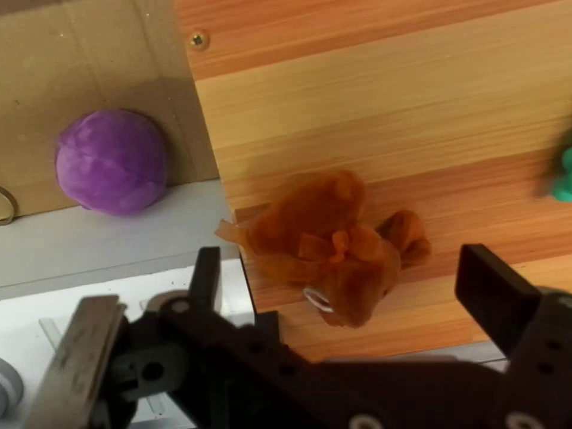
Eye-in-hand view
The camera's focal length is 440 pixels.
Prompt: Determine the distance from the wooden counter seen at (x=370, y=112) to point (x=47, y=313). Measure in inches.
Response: 7.5

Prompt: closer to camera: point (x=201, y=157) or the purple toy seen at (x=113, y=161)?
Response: purple toy seen at (x=113, y=161)

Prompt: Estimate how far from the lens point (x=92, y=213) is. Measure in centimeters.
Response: 30.0

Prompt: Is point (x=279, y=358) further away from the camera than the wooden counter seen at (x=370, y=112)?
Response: no

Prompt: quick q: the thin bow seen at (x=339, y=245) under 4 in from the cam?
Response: no

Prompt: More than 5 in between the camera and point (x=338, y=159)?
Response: yes

